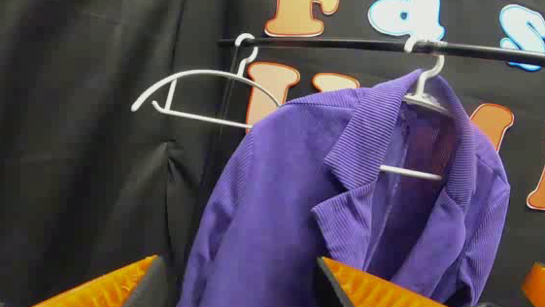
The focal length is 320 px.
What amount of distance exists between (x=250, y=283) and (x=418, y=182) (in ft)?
0.846

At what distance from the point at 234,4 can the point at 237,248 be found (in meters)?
0.869

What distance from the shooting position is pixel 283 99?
85.0 cm

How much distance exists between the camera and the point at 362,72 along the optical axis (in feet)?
2.587

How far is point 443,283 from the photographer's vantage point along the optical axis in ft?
1.143

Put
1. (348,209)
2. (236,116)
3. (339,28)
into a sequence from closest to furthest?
(348,209), (339,28), (236,116)

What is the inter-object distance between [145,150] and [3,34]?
0.576 metres

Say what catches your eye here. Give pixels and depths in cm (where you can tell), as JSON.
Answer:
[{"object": "purple corduroy jacket", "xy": [294, 219], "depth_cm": 34.7}, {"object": "black rail", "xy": [498, 52], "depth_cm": 28.4}, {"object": "empty white hanger", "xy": [197, 97]}]

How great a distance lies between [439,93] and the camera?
0.351 metres

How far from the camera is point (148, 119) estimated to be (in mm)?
862

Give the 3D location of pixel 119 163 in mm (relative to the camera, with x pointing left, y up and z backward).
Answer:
(410, -41, -770)

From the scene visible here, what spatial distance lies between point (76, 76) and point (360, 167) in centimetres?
60.9

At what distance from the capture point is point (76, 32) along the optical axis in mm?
528

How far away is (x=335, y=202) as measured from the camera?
313 mm

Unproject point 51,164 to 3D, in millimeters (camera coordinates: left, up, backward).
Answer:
(458, -42, -530)

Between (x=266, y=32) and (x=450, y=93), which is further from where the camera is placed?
(x=266, y=32)

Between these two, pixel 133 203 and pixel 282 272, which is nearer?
pixel 282 272

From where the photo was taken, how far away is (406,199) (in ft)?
1.284
